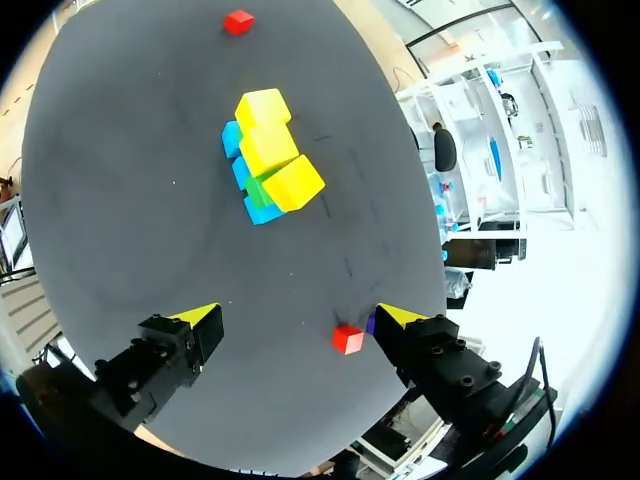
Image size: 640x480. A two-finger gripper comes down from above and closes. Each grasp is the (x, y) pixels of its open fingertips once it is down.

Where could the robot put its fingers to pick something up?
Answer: [[223, 189], [297, 140]]

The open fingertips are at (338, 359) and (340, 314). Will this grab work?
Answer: Yes

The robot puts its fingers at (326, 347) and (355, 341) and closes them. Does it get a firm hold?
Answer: Yes

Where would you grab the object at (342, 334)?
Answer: [[339, 354], [344, 318]]

